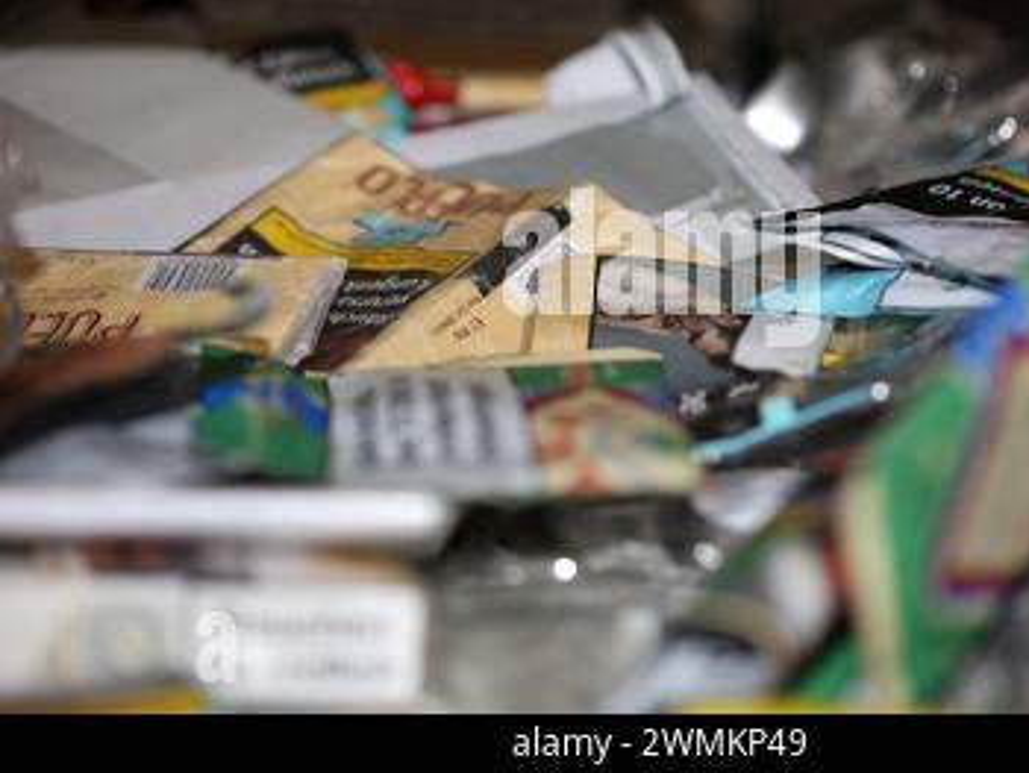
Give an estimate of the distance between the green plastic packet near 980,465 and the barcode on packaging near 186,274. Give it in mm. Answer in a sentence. From the green plastic packet near 980,465 to the barcode on packaging near 186,274 it is 268 millimeters.
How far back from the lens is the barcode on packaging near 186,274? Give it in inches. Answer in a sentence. The depth of the barcode on packaging near 186,274 is 28.1 inches.
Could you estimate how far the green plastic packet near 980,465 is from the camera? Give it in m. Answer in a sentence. The camera sees the green plastic packet near 980,465 at a depth of 0.540 meters.
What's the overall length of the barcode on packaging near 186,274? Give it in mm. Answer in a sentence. Lengthwise, the barcode on packaging near 186,274 comes in at around 28 millimeters.
